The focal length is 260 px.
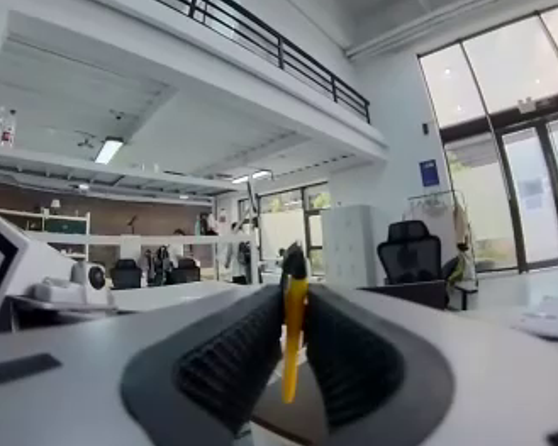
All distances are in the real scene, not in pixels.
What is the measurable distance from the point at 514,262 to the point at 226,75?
15.823 feet

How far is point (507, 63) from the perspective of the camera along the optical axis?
112.49 inches

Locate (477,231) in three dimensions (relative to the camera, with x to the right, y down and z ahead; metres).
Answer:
(3.258, 0.308, 3.649)

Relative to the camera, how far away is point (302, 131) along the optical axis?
9.200 feet

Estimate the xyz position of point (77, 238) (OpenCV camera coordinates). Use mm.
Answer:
(-1148, 145, 1306)

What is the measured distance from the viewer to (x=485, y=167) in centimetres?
344.6

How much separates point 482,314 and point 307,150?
3845mm

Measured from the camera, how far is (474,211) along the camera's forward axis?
12.005 feet

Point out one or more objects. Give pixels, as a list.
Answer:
- knife [292, 338]

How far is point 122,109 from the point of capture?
240.0cm

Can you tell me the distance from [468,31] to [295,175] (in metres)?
4.746

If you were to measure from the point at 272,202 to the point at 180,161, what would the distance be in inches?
108.37

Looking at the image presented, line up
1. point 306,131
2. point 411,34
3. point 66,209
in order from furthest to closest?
point 66,209, point 411,34, point 306,131

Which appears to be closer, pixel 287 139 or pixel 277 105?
pixel 277 105

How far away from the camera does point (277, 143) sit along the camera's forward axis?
3.703 metres

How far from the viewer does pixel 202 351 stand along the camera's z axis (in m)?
0.077

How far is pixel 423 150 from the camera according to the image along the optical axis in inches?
153.16

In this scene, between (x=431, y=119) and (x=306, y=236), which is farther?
(x=306, y=236)
